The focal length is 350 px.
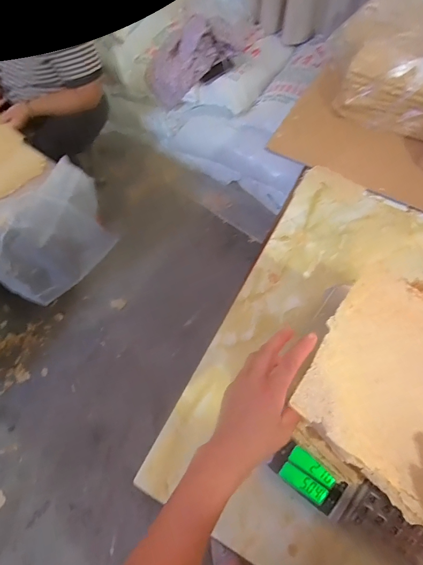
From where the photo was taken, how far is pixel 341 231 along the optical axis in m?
0.808

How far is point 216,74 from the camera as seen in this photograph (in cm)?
158.4

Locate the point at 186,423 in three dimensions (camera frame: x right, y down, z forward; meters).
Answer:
(-0.044, 0.245, 0.601)

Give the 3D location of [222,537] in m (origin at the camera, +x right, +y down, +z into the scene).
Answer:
(0.017, 0.393, 0.533)

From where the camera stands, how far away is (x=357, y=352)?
1.419 ft

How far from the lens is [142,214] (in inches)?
65.87

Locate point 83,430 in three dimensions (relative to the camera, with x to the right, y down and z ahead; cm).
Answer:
(-46.0, 53.1, 124.2)

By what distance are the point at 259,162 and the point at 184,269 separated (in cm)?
62.3

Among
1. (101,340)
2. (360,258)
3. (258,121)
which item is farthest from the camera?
(258,121)

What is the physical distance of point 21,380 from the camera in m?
1.323

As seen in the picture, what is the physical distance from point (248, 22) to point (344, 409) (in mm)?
1967

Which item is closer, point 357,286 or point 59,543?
point 357,286

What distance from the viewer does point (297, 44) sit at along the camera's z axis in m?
1.770

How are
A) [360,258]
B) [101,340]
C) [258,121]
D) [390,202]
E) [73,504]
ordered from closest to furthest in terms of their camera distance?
1. [360,258]
2. [390,202]
3. [73,504]
4. [101,340]
5. [258,121]

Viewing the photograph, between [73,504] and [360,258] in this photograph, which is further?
[73,504]

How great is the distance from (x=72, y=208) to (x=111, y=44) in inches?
36.11

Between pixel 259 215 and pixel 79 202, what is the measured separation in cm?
90.2

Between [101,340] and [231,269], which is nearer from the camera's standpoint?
[101,340]

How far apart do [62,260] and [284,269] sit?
79.2 cm

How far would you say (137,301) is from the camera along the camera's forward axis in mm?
1568

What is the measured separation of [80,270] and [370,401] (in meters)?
1.098

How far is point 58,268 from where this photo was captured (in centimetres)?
118.2

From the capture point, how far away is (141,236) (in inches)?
65.31
